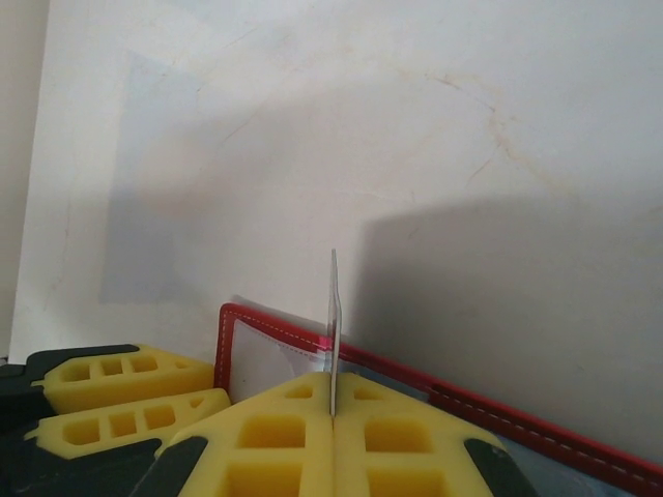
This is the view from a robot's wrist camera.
Is the distance from the camera to the spot at (260, 156) smaller than the distance from the camera to the card holder seen at (466, 407)?
no
Is the distance from the camera to the spot at (441, 326) smaller than the distance from the camera to the spot at (641, 404)?
no
Is the distance from the camera to the spot at (217, 175) smaller than the distance from the camera to the spot at (126, 390)?
no
Compute the depth of the spot at (455, 126) in camera coordinates. Round it.
11 centimetres
